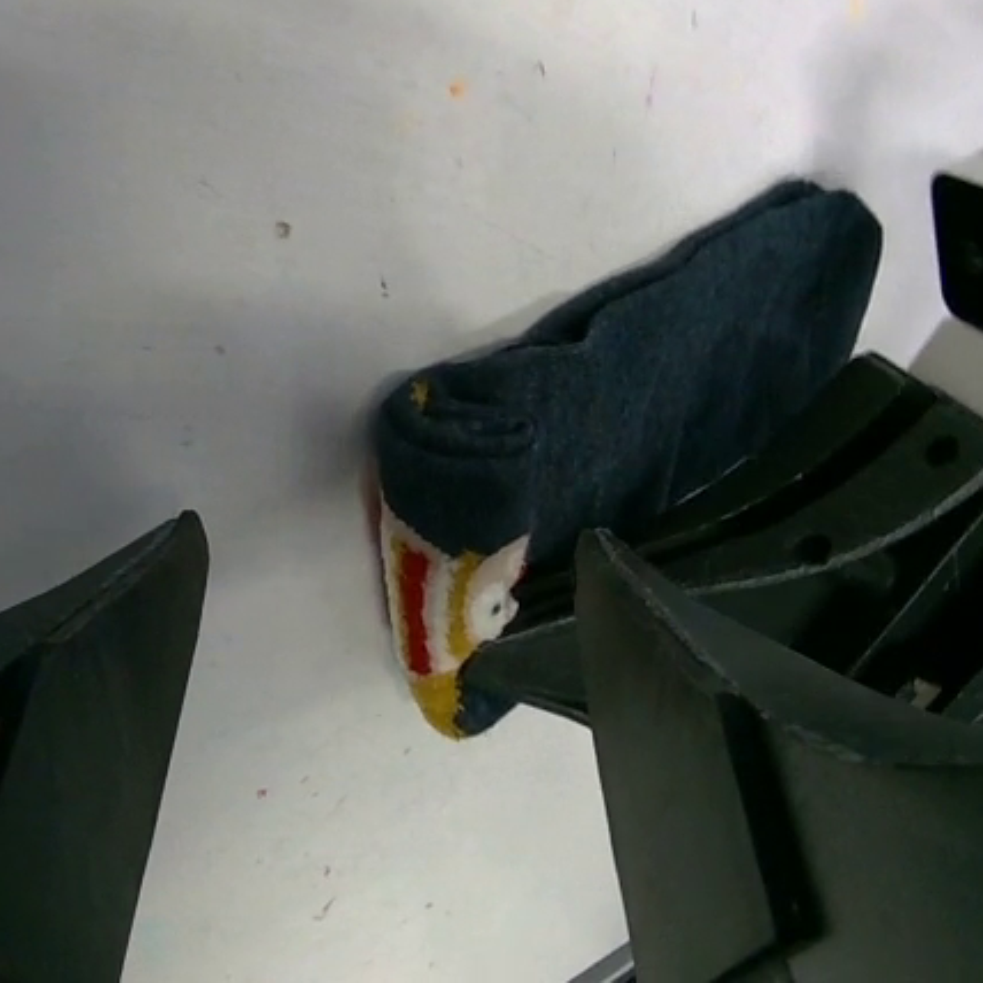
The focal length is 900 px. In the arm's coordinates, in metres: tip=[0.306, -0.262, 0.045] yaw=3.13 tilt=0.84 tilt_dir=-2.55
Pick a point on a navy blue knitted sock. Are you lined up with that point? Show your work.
Navy blue knitted sock: at (648, 384)
Where the gripper would land if lowered vertically: (276, 474)
Error right in the image: about 0.103 m
Error up in the image: about -0.005 m (measured parallel to the ground, though from here the point appears above the landing spot)
Image right, in the arm's axes = (cos(yaw), sin(yaw)) = (cos(3.13), sin(3.13)) = (-1.000, 0.012)
Image up, in the arm's axes = (-sin(yaw), cos(yaw)) = (-0.012, -1.000)
Move = error right * image right + error up * image up = 0.103 * (-1.000, 0.012) + (-0.005) * (-0.012, -1.000) = (-0.103, 0.006) m
Goal = tip + move = (0.306, -0.262) + (-0.103, 0.006) = (0.203, -0.256) m
Length of the move = sqrt((-0.103)^2 + 0.006^2) = 0.103 m
Lined up (within 0.02 m)? 0.103 >= 0.02, so no
